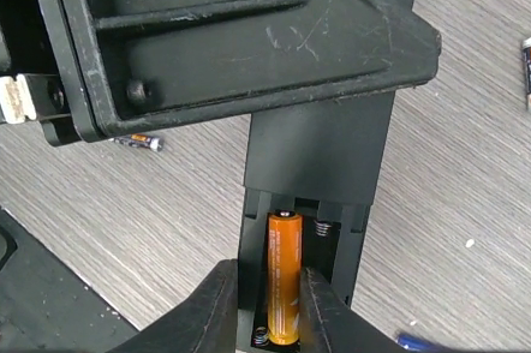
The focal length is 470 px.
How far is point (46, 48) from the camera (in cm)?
10.7
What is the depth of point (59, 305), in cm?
34.4
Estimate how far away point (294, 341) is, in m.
0.145
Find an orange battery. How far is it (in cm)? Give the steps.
Position in the image: (285, 274)
Edge pixels: (285, 213), (285, 345)
Size in pixels = 345 - 213 = 132 px
Physical size ≈ 4.1 cm
Depth = focal length * physical size / size in pixels = 470 * 4.1 / 132 = 14.6 cm
